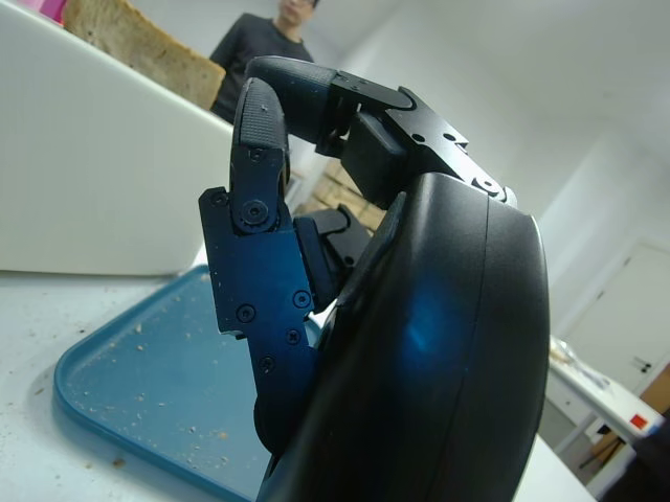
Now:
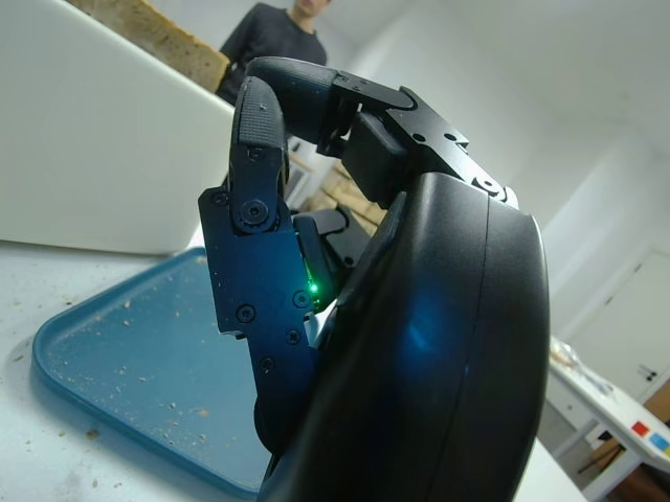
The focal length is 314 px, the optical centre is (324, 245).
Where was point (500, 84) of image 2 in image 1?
[486, 86]
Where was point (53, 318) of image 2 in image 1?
[72, 348]
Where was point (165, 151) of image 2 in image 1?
[171, 174]
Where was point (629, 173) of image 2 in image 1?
[615, 169]
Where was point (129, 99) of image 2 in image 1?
[136, 127]
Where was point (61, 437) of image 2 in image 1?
[88, 469]
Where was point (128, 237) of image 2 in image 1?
[135, 260]
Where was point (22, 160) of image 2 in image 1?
[32, 191]
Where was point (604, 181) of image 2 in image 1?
[591, 178]
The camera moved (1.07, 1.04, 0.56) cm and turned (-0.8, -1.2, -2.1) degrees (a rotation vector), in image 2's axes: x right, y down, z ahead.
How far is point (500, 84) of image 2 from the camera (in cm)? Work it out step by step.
In image 1: (486, 86)
Lens distortion: small
Without the rotation = (486, 86) rotated by (0.8, 1.2, 2.1) degrees = (502, 85)
Disparity in x = 502 − 500 = 2 px, too small to triangulate
Estimated depth ≈ 292.6 cm
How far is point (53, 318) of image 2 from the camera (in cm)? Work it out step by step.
In image 1: (72, 348)
Lens distortion: small
Without the rotation = (72, 348) rotated by (0.8, 1.2, 2.1) degrees = (80, 333)
Disparity in x = 80 − 53 = 27 px
Pixels from centre = 80 − 324 = -244 px
Depth = (focal length × move right − pixels from centre × move ahead) / disparity = (314 × 1.07 − (-244) × 0.56) / 27 = (335.98 − (-136.64)) / 27 = 472.62 / 27 = 17.5 cm
